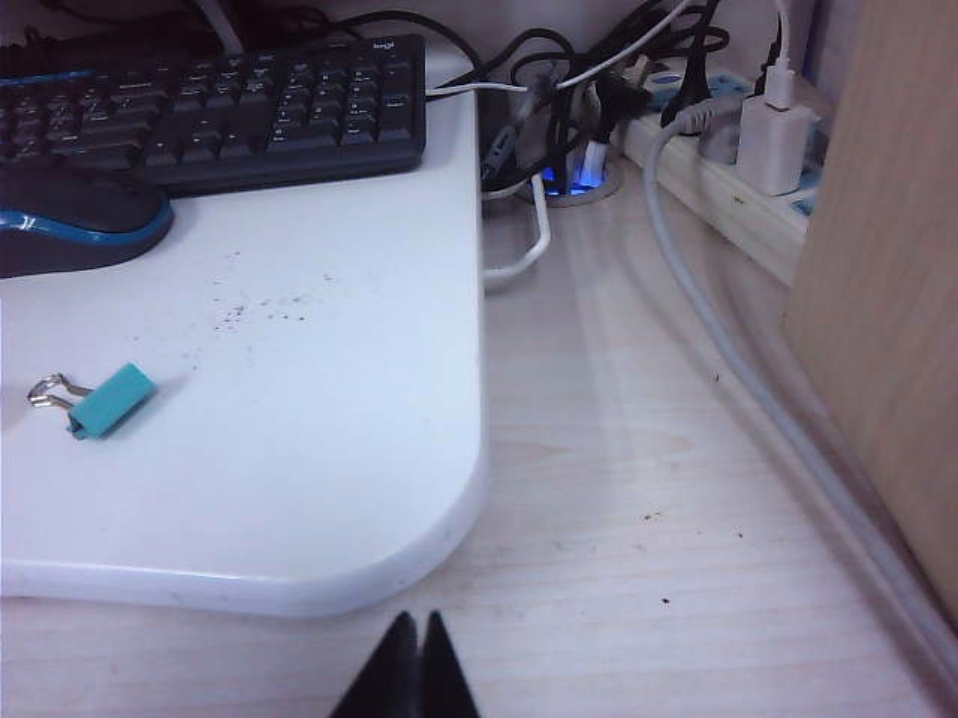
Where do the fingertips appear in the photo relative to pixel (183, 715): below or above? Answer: Above
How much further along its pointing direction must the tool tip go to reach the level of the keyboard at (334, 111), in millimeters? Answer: Approximately 322 mm
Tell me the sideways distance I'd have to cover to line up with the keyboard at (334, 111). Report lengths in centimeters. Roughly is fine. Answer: Left: 8 cm
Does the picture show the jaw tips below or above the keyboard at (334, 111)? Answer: Below
